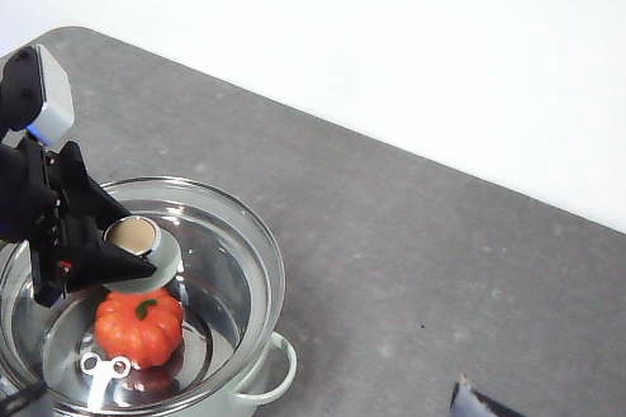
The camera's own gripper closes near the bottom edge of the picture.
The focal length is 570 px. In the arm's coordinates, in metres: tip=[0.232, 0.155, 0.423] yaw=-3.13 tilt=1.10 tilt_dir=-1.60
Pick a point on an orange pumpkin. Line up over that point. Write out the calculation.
Orange pumpkin: at (138, 326)
Spot straight below the gripper: below the image
Offset right in the image ≈ -0.075 m
Offset up in the image ≈ 0.240 m
Image right, in the arm's axes = (cos(yaw), sin(yaw)) = (cos(-3.13), sin(-3.13)) = (-1.000, -0.012)
Image up, in the arm's axes = (-sin(yaw), cos(yaw)) = (0.012, -1.000)
Move = offset right × image right + offset up × image up = -0.075 × (-1.000, -0.012) + 0.240 × (0.012, -1.000) = (0.078, -0.239) m
New position = tip + move = (0.232, 0.155) + (0.078, -0.239) = (0.310, -0.084) m
Distance to move = √(0.078² + (-0.239)²) = 0.251 m
Lined up before the move (within 0.02 m)? 0.251 ≥ 0.02, so no
